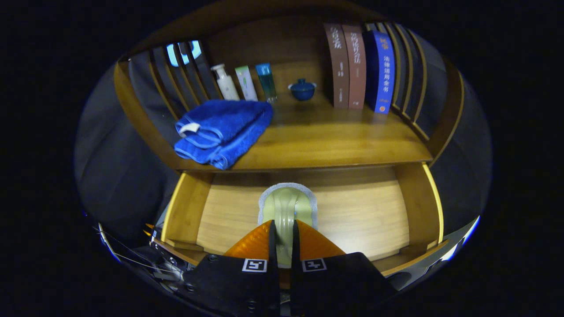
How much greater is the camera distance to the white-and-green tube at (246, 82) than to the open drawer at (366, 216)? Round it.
about 7 cm

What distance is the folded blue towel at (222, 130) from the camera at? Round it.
about 21 cm

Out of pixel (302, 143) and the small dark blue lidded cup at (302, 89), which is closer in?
pixel (302, 143)

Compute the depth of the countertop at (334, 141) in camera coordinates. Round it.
about 23 cm

